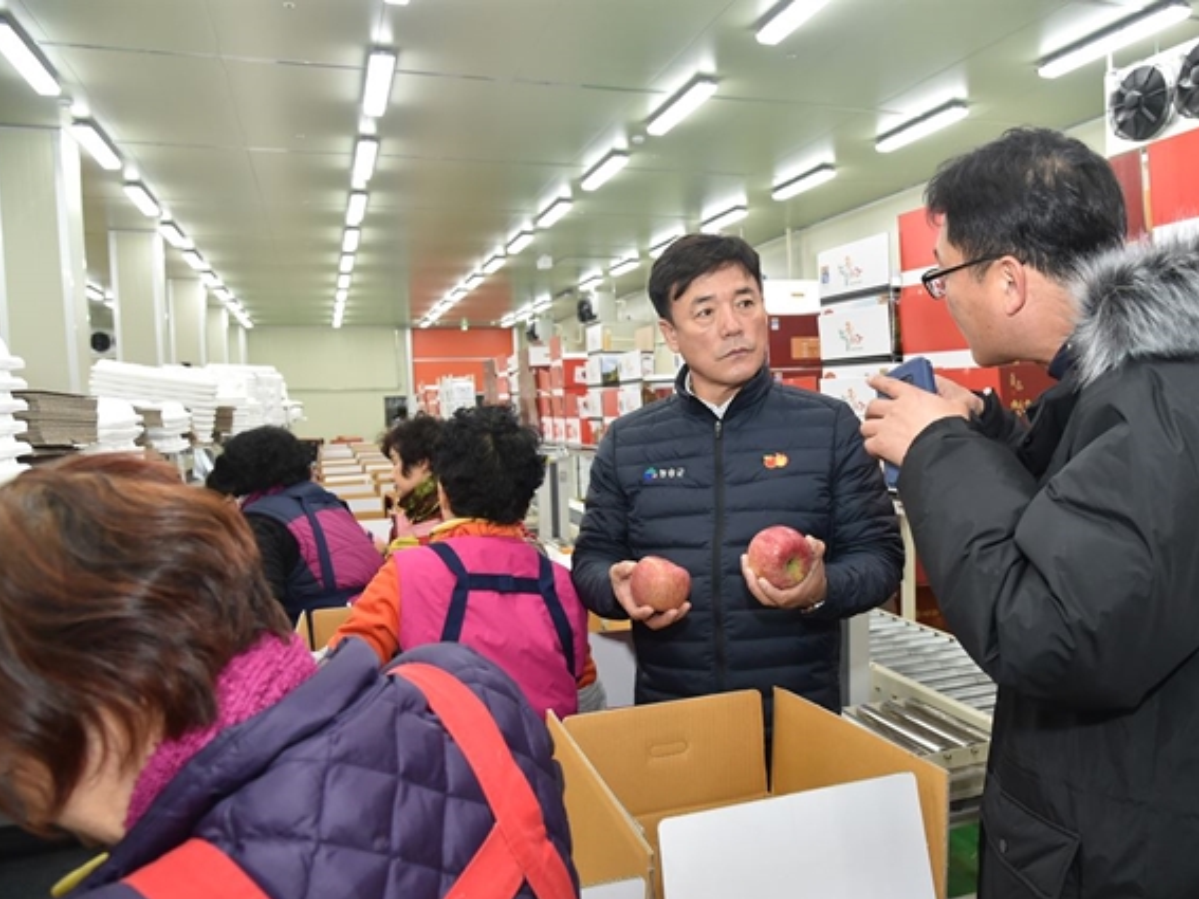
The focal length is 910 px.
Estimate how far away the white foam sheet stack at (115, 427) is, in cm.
311.7
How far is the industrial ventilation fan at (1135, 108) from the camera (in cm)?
333.0
